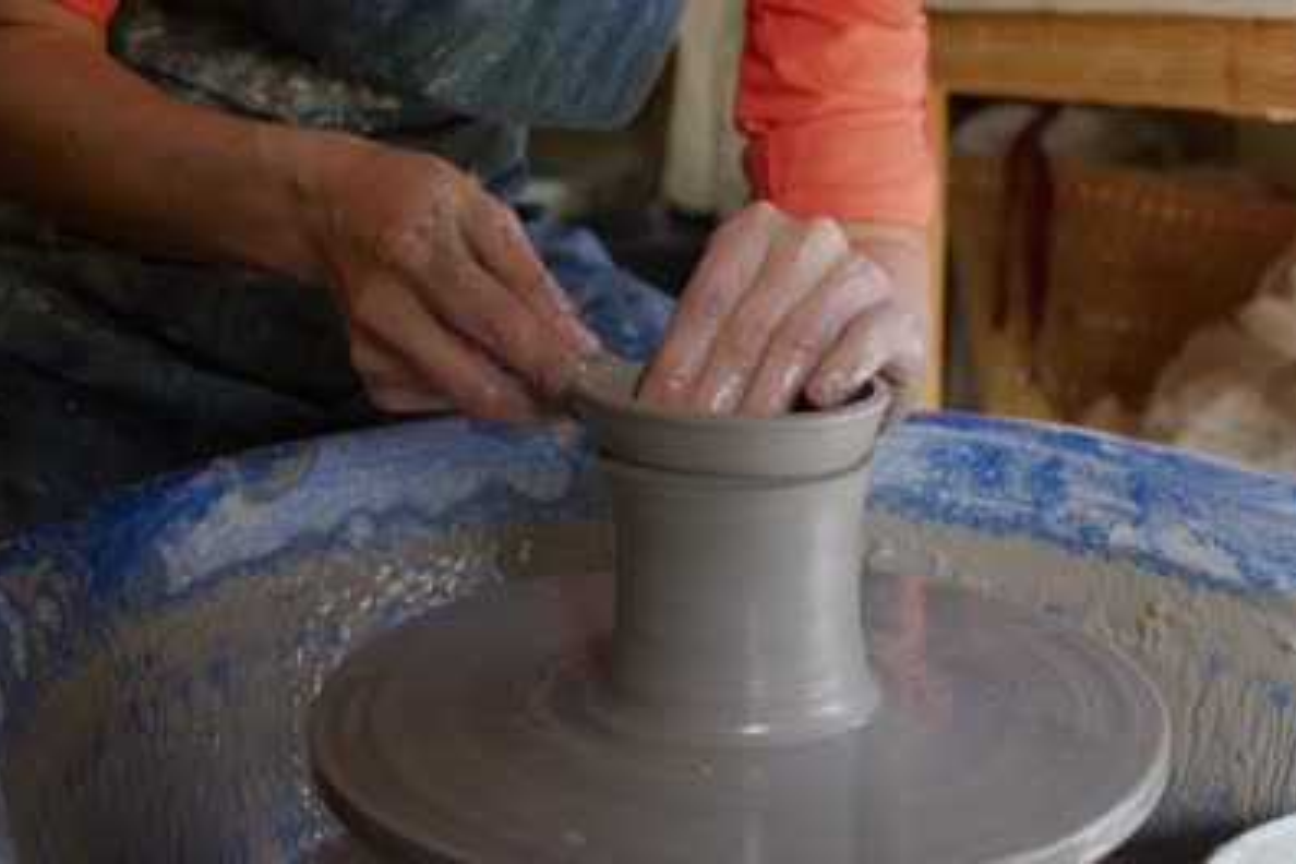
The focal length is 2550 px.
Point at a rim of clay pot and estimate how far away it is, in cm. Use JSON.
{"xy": [728, 433], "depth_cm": 92.3}
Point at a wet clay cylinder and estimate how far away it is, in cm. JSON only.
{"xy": [734, 567], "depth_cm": 95.6}
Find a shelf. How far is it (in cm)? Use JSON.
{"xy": [1153, 60], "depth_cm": 184.7}
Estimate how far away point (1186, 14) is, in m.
1.795
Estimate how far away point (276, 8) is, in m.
1.278
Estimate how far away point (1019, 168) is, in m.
2.460
